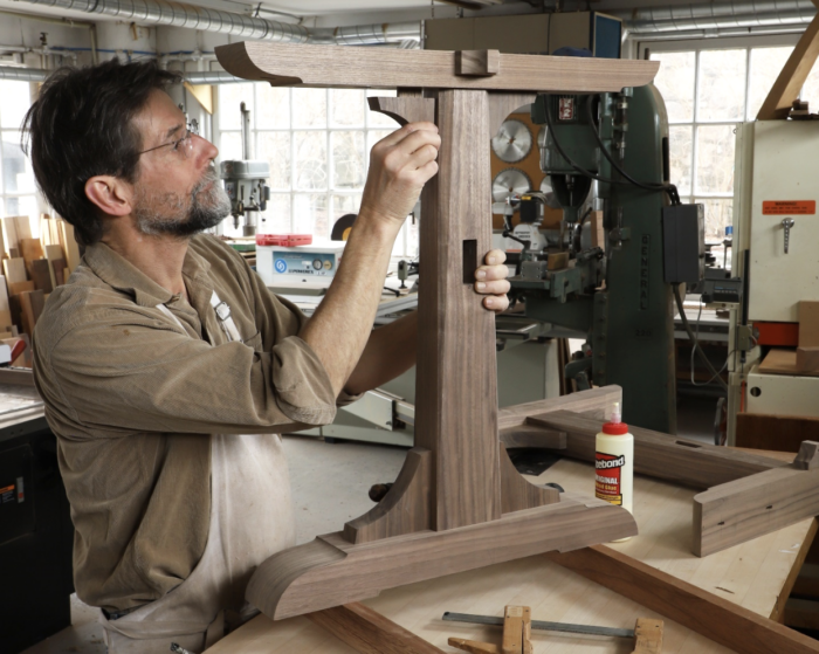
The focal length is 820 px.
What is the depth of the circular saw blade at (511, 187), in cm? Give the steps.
Edges: (492, 185), (531, 185)
Real span ~ 27.7 cm
Apparent span = 531 - 492 = 39 px
Depth = focal length * real span / apparent span = 820 * 27.7 / 39 = 582.4 cm
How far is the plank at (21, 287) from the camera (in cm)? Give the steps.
Edges: (7, 289), (34, 287)
Real span ~ 21.7 cm
Apparent span = sqrt((34 - 7)**2 + (289 - 287)**2) = 27 px
Depth = focal length * real span / apparent span = 820 * 21.7 / 27 = 659.0 cm
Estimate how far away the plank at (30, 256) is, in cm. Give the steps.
Edges: (20, 241), (30, 275)
Real span ~ 30.6 cm
Apparent span = sqrt((30 - 20)**2 + (275 - 241)**2) = 35 px
Depth = focal length * real span / apparent span = 820 * 30.6 / 35 = 716.9 cm
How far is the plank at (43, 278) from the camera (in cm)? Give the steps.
Edges: (39, 258), (45, 293)
Real span ~ 29.5 cm
Apparent span = sqrt((45 - 39)**2 + (293 - 258)**2) = 36 px
Depth = focal length * real span / apparent span = 820 * 29.5 / 36 = 671.9 cm
